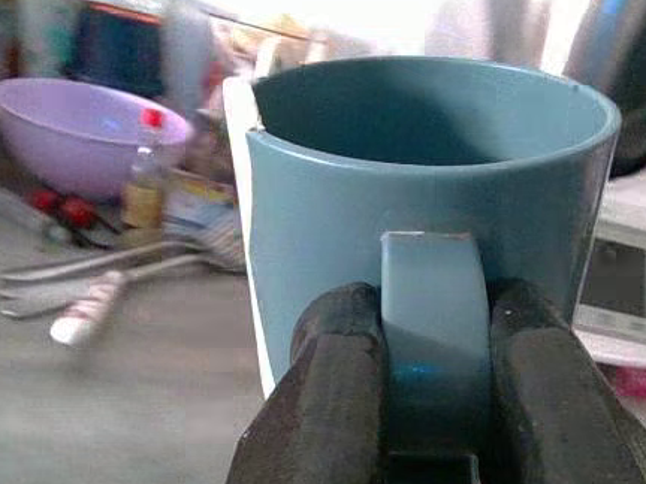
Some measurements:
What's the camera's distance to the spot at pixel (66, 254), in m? 0.378 m or so.
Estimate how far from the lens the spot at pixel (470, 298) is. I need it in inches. I'd say 3.1 in.
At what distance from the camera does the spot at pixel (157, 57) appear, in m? That's 0.574 m.
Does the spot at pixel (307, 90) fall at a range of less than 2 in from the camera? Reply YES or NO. NO
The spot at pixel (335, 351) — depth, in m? Looks like 0.071 m.
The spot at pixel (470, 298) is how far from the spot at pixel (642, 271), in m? About 0.378 m apart.
